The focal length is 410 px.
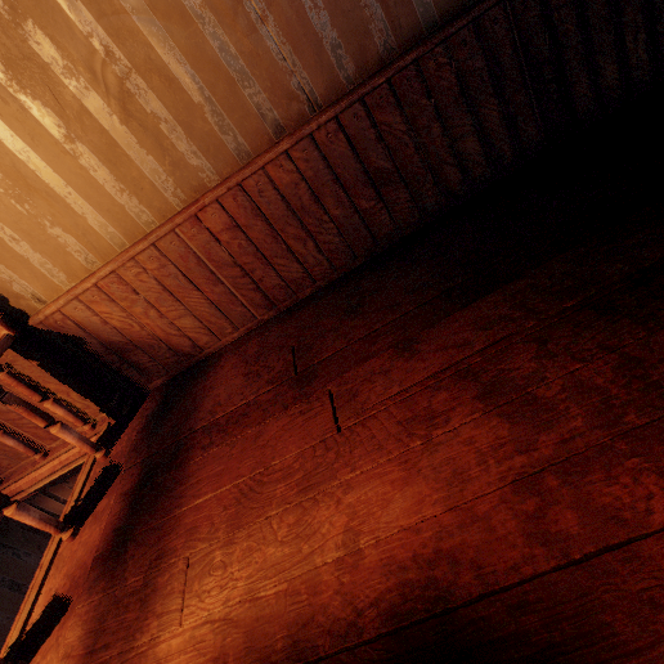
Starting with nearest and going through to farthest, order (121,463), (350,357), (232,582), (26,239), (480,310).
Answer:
(232,582), (480,310), (350,357), (26,239), (121,463)

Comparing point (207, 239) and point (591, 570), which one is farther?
point (207, 239)

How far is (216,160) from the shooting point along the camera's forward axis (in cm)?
217

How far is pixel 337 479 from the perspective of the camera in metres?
1.59

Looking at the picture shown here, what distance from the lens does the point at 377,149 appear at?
219cm

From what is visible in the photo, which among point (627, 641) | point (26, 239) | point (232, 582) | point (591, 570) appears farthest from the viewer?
point (26, 239)

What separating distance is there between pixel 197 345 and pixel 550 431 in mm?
2227

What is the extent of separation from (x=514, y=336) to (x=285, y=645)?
4.24ft

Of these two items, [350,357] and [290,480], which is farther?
[350,357]

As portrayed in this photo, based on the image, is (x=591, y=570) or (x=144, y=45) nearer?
(x=591, y=570)

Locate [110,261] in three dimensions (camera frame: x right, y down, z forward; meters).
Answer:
(-1.30, -0.41, 2.43)

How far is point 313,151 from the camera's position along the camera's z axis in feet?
7.07

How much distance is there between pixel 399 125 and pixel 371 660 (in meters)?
2.22

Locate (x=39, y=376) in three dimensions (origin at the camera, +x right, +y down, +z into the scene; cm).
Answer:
(-197, 30, 282)

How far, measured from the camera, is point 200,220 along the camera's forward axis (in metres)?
2.31

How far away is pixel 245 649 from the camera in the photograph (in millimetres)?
1353

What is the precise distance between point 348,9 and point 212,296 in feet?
5.55

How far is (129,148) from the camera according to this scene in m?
2.09

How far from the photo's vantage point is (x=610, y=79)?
210 centimetres

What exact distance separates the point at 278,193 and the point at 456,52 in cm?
113

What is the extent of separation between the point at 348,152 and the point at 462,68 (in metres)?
0.69

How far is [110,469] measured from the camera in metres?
2.57

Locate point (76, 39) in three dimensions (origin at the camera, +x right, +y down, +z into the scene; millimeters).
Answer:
(-1136, -1305, 1803)
